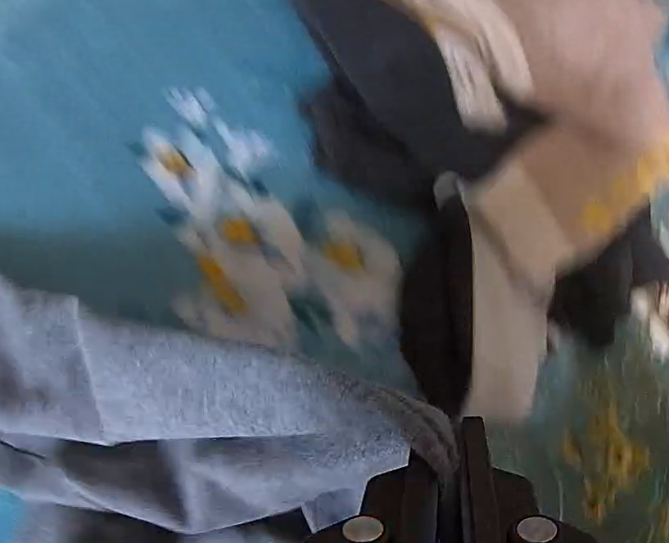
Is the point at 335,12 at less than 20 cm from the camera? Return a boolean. false
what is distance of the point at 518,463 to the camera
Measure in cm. That's 30.9 cm.
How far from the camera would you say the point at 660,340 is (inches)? Estimated at 16.6 in.
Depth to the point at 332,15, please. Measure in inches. Maybe 13.5 in.
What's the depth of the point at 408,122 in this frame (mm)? It's roughly 328 mm from the lens.
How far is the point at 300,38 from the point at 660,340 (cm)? Around 43.6 cm, point to point.
